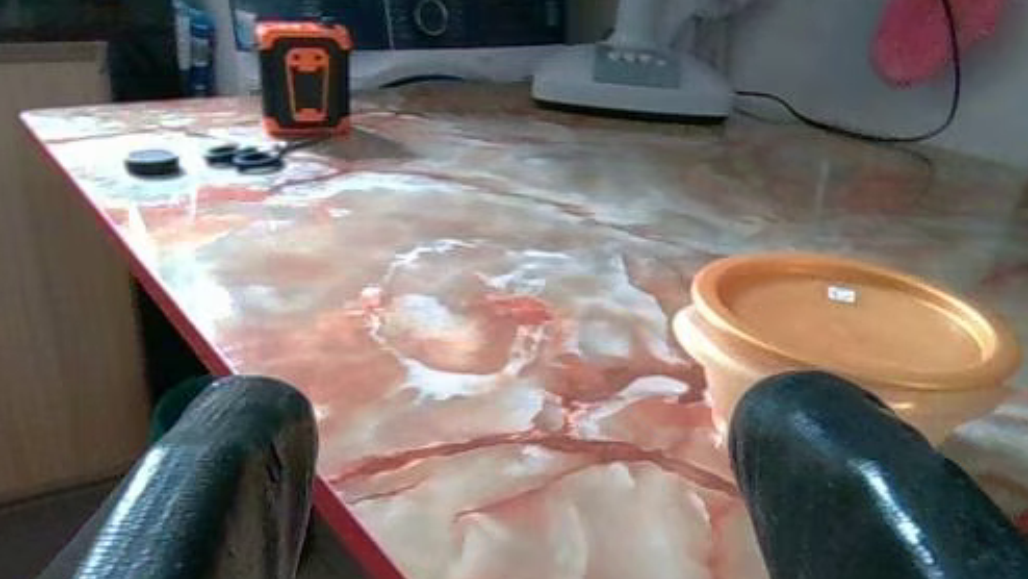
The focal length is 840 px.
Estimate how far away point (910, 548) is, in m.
0.068
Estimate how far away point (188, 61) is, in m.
1.111
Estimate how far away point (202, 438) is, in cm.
8.4
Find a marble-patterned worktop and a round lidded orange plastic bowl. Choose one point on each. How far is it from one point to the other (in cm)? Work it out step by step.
Marble-patterned worktop: pixel (485, 290), depth ≈ 47.5 cm
Round lidded orange plastic bowl: pixel (856, 336), depth ≈ 34.6 cm
Offset in the image plane ≈ 15.4 cm
Depth offset = 47.5 − 34.6 = 12.9 cm
Straight-line distance = √(offset in the image plane² + depth offset²) = √(15.4² + 12.9²) = 20.1 cm
